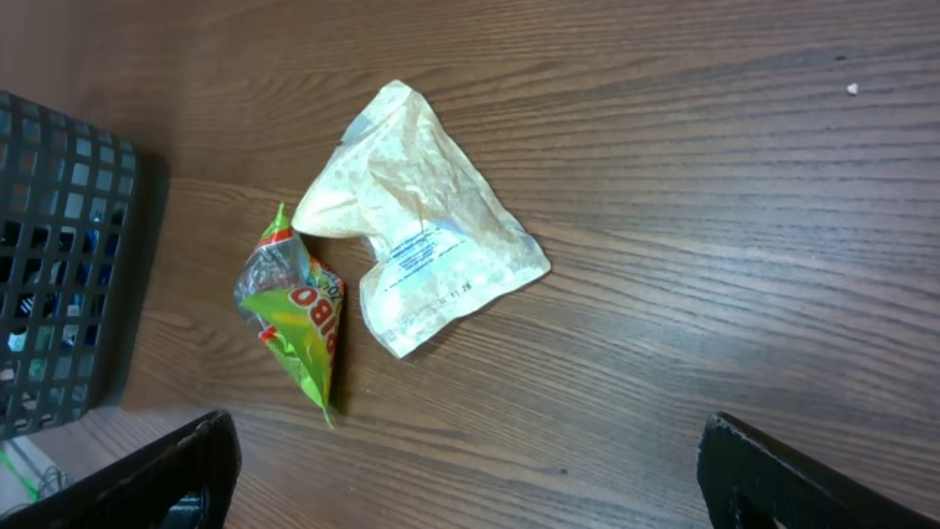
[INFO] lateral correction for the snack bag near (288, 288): left
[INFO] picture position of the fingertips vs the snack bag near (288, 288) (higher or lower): lower
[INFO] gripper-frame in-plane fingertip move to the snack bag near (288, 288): left: 15.0 centimeters, then down: 11.4 centimeters
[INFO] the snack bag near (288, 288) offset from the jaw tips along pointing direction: 28.0 centimeters
